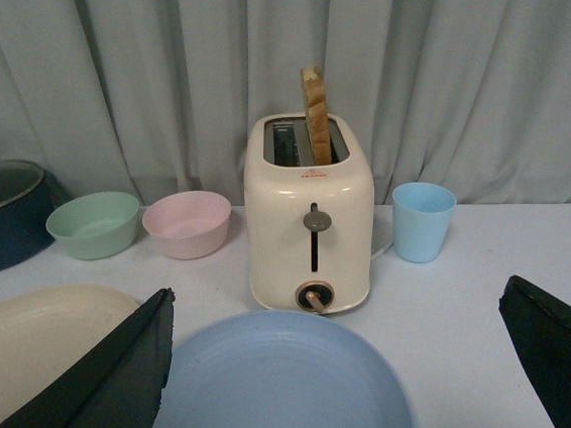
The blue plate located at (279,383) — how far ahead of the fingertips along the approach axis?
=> About 15.3cm
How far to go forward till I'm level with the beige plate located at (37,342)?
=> About 19.9cm
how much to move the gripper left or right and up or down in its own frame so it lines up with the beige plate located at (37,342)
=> 26.2cm to the left; 25.6cm down
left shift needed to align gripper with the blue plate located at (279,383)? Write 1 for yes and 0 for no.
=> 1
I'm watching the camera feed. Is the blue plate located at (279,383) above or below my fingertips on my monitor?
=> Below
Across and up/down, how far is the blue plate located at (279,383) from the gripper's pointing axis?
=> 1.7cm to the left; 25.1cm down
